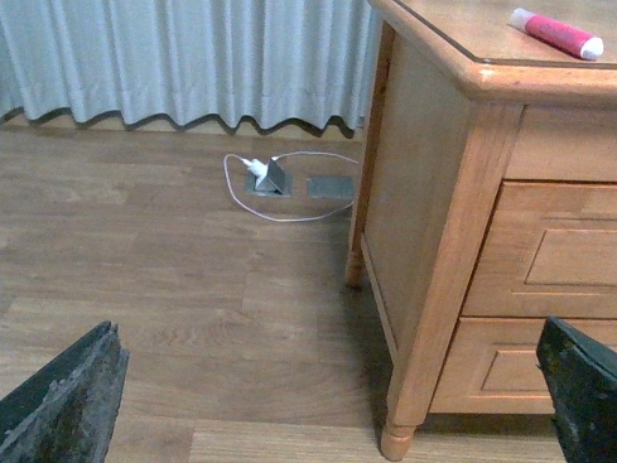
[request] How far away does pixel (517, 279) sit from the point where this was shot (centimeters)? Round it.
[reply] approx. 48 centimeters
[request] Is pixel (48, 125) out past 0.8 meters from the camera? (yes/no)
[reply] yes
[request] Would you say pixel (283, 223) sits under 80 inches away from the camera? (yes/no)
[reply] yes
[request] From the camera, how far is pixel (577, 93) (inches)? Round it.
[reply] approx. 15 inches
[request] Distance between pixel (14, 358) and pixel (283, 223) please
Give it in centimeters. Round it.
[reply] approx. 59 centimeters
